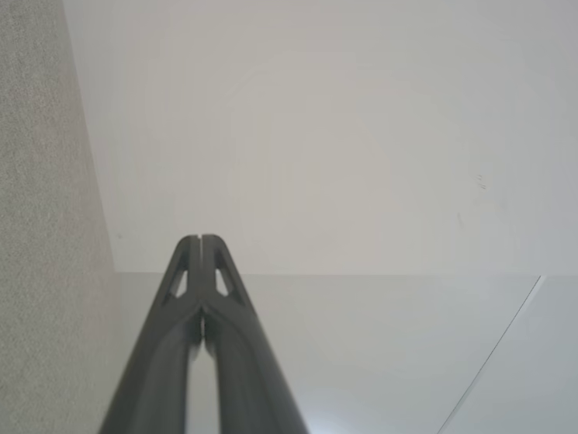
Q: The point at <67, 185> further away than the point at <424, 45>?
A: no
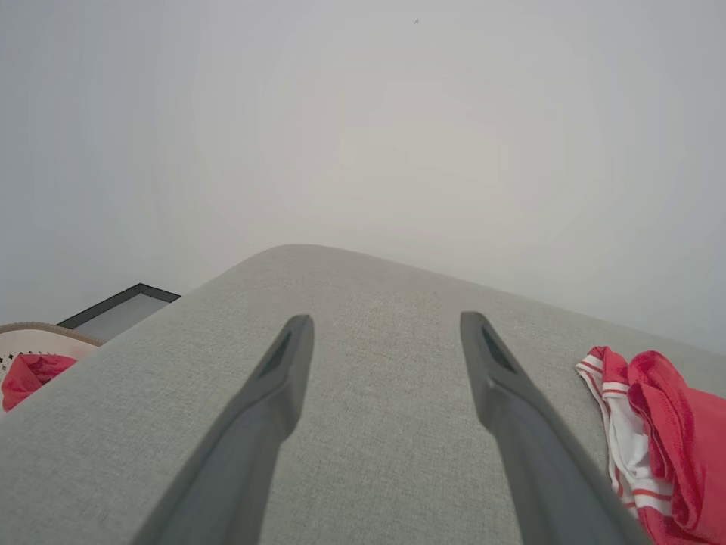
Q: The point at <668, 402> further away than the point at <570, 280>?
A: no
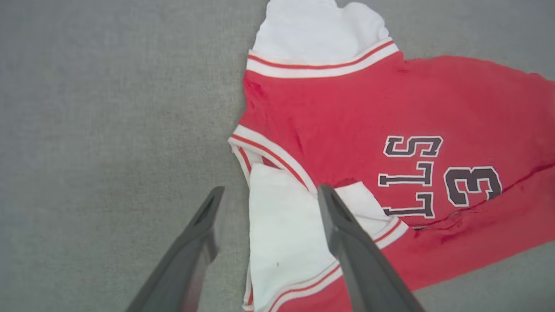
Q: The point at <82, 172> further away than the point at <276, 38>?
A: no
